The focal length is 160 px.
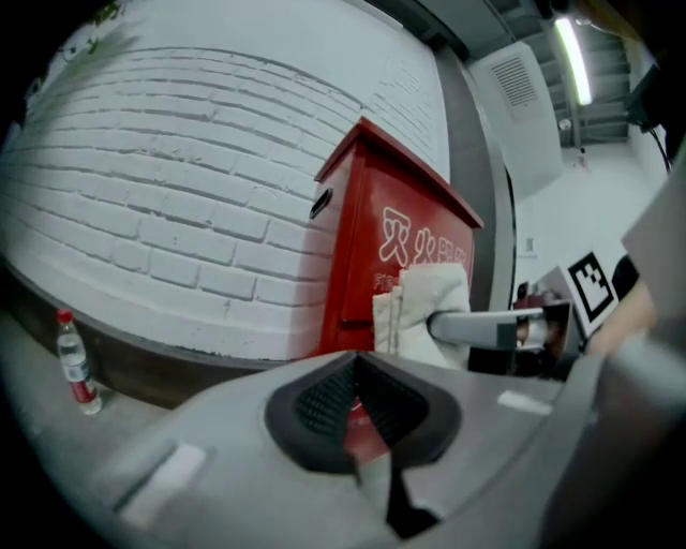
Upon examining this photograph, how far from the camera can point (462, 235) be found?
11.37 inches

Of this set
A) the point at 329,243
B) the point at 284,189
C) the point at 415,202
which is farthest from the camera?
the point at 284,189

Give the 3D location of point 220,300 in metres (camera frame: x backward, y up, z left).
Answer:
(-0.290, -0.060, 0.271)

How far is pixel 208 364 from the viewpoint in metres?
0.241

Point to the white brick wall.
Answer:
[193,193]

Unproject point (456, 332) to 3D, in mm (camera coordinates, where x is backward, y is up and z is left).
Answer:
(-121, -53, -94)

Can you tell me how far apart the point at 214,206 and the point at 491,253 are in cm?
77.2

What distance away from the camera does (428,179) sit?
215mm

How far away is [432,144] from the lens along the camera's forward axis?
604 mm

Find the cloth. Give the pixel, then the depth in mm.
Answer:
[429,306], 136 mm

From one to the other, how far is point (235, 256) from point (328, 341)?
0.923 feet

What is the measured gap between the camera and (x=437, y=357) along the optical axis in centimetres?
13.0

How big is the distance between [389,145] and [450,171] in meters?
0.680

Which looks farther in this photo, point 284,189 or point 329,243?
point 284,189

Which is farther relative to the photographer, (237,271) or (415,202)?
(237,271)

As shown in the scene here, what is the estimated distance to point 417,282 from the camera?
0.143m

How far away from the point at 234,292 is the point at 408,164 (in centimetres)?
39.7

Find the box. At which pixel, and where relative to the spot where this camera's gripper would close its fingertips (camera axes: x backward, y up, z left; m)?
(370, 236), offset (-0.065, 0.093, -0.017)

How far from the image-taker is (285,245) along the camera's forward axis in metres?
0.352

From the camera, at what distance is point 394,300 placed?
148 millimetres
